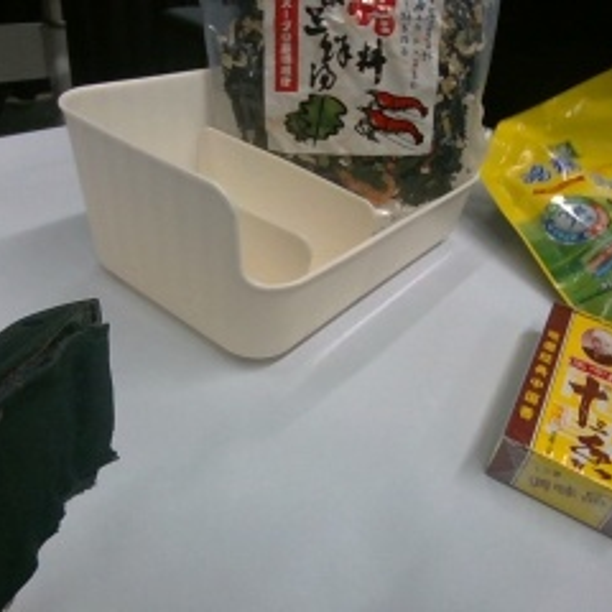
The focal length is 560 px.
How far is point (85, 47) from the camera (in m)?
2.137
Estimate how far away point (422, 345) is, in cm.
29.6
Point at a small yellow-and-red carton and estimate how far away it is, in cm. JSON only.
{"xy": [575, 457], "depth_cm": 21.5}
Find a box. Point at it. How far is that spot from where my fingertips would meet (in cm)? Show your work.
Where the fingertips would meet: at (368, 343), depth ≈ 11.4 cm
Box: at (266, 261), depth ≈ 25.7 cm
Ahead = object depth − fingertip depth = 25.7 − 11.4 = 14.3 cm
Right of the fingertips ≈ -3.5 cm
Down from the fingertips ≈ -2.9 cm
Distance = √(ahead² + right² + down²) = √(14.3² + (-3.5)² + (-2.9)²) = 15.0 cm
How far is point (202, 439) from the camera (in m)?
0.225
